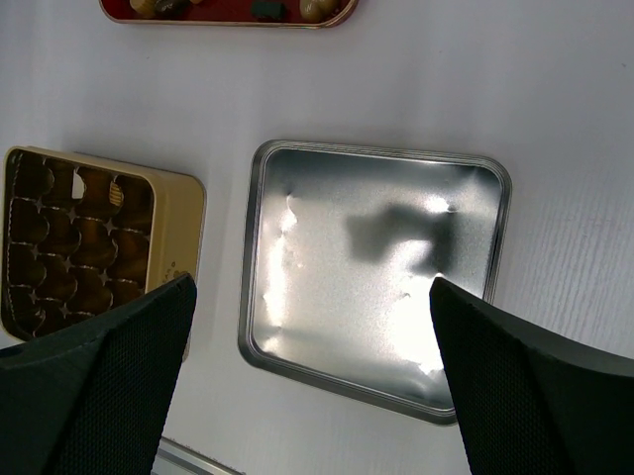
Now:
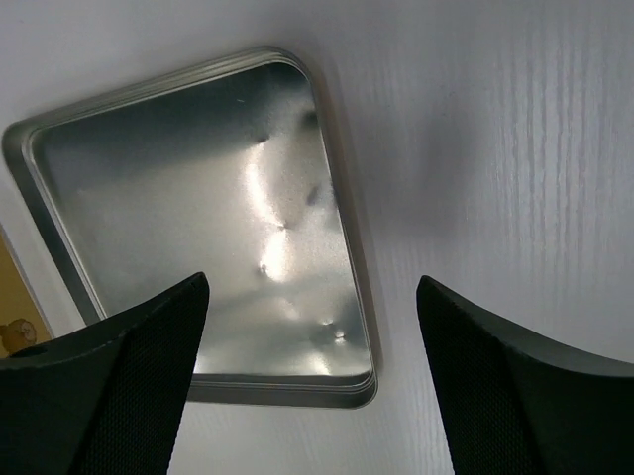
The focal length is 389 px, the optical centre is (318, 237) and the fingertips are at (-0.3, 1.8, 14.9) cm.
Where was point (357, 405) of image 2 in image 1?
[443, 425]
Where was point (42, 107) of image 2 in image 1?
[295, 135]
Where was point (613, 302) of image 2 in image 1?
out of view
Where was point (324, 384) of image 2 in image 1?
[418, 402]
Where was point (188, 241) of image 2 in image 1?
[358, 259]
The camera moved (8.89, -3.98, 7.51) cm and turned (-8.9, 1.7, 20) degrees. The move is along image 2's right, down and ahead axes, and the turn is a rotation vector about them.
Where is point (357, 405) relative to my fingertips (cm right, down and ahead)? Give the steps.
Same point in image 1: (443, 425)
Lens distortion: small
Corrected for the turn = (443, 425) rotated by (8.9, -1.7, -20) degrees = (468, 307)
Disparity in x = 468 - 357 = 111 px
Pixels from centre = 468 - 318 = 150 px
Depth = (focal length * move right - pixels from centre * move ahead) / disparity = (389 * 8.89 - 150 * 7.51) / 111 = (3458.21 - 1126.5) / 111 = 2331.71 / 111 = 21.0 cm
Right of the camera = (x - centre x) * depth / focal length = (357 - 318) * 21.0 / 389 = 2.1 cm
Down from the camera = (y - centre y) * depth / focal length = (405 - 237) * 21.0 / 389 = 9.1 cm
From the fingertips = (right, down, depth) - fingertips = (2.1, 9.1, 21.0) - (-0.3, 1.8, 14.9) = (2.4, 7.3, 6.1) cm
Between the fingers? no
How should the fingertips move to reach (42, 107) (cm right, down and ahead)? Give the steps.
Same point in image 1: (295, 135)
Lens distortion: small
Corrected for the turn = (295, 135) rotated by (8.9, -1.7, -20) degrees = (236, 85)
Disparity in x = 236 - 42 = 194 px
Pixels from centre = 236 - 318 = -82 px
Depth = (focal length * move right - pixels from centre * move ahead) / disparity = (389 * 8.89 - (-82) * 7.51) / 194 = (3458.21 - (-615.82)) / 194 = 4074.03 / 194 = 21.0 cm
Right of the camera ~ -15.1 cm
Down from the camera ~ -7.1 cm
From the fingertips = (right, down, depth) - fingertips = (-15.1, -7.1, 21.0) - (-0.3, 1.8, 14.9) = (-14.8, -8.9, 6.1) cm
Between the fingers? no
